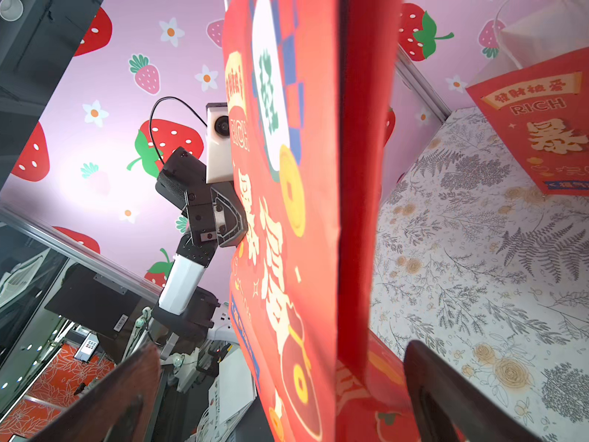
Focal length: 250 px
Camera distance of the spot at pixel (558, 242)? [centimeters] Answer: Around 43.7 cm
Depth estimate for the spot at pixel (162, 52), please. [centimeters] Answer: Around 64.2 cm
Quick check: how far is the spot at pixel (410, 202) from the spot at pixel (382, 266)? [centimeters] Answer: Around 20.6 cm
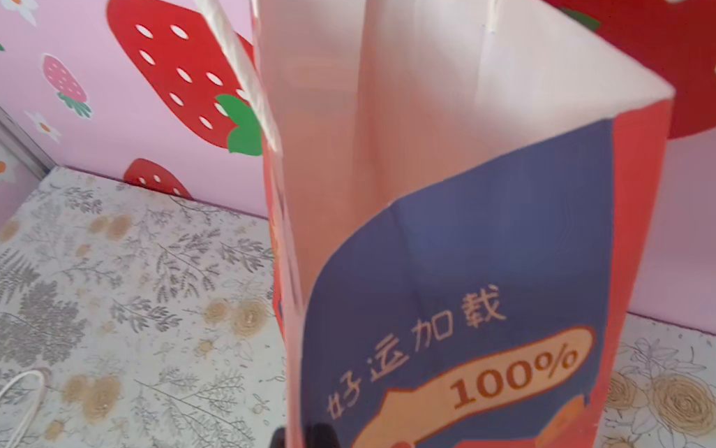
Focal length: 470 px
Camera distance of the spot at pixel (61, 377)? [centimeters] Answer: Around 49.5 cm
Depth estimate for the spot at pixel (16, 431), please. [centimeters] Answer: Around 46.3 cm
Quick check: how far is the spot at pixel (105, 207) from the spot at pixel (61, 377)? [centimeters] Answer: Around 23.2 cm
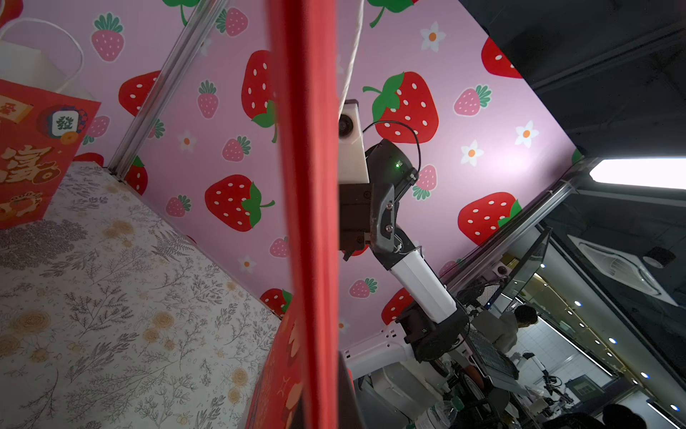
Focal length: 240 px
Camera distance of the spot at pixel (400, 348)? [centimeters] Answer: Around 46.2 cm
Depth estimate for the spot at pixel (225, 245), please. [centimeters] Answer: Around 77.4 cm
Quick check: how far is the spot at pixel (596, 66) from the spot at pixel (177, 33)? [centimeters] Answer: Around 259.5 cm
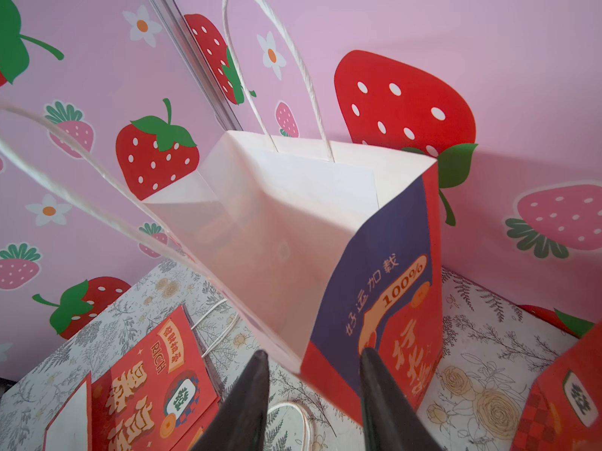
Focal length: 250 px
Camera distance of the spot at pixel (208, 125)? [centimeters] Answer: Around 64.6 cm
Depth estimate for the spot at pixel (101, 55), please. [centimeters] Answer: Around 49.3 cm
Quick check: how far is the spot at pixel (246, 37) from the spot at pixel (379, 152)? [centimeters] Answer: Around 37.7 cm
